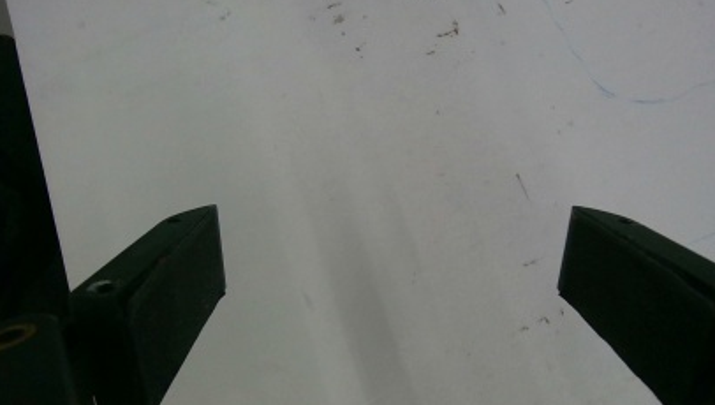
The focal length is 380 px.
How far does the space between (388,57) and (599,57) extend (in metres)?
0.118

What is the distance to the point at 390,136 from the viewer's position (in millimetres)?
205

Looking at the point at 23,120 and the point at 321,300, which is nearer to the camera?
the point at 321,300

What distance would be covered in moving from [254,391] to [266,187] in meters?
0.100

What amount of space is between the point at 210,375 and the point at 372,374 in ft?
0.254

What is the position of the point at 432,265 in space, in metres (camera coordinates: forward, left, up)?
(0.191, -0.037, -0.031)

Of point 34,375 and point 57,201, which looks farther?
point 57,201

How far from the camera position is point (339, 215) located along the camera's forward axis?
0.197 meters

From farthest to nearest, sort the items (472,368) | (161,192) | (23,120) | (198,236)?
(23,120) > (161,192) > (472,368) > (198,236)

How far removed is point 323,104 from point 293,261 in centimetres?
8.6

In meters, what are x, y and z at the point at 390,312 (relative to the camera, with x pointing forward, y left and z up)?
(0.186, -0.016, -0.053)

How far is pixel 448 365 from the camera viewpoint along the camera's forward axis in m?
0.181

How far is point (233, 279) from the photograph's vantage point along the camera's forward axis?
19.2 centimetres

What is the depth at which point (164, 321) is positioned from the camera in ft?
0.231

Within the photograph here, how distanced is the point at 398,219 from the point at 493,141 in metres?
0.066

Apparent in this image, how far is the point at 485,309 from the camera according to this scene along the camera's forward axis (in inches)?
7.31

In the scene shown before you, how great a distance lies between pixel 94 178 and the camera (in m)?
0.205

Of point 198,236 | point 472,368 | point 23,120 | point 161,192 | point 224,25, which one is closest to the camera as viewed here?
point 198,236

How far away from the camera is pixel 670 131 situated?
202mm

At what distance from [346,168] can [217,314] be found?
98 millimetres

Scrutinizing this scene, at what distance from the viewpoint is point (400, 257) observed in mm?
192

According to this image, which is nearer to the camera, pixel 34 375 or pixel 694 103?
pixel 34 375

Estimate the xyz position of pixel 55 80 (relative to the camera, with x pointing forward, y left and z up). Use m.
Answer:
(0.218, 0.174, 0.071)
